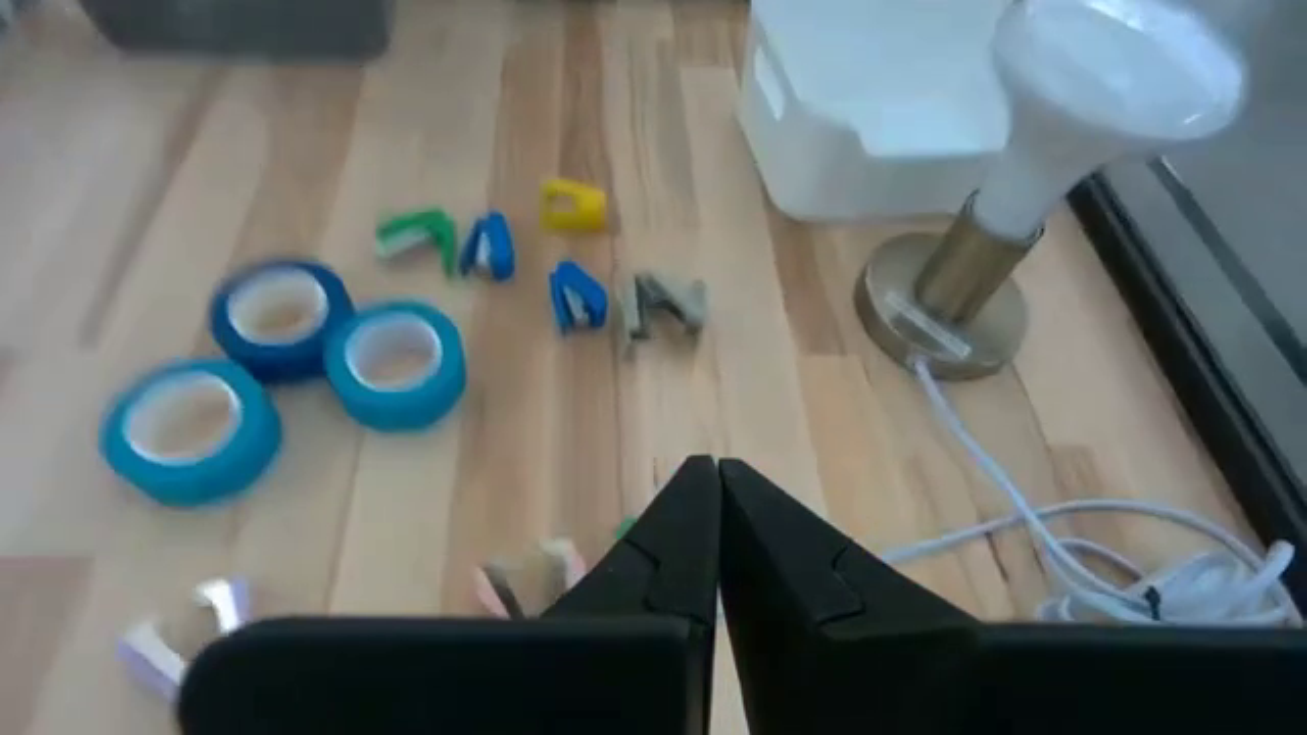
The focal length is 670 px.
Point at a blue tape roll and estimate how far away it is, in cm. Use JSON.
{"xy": [192, 425], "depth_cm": 28.3}
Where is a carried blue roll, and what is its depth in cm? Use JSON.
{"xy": [282, 305], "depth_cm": 32.1}
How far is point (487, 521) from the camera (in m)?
0.296
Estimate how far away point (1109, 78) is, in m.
0.242
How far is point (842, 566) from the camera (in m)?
0.067
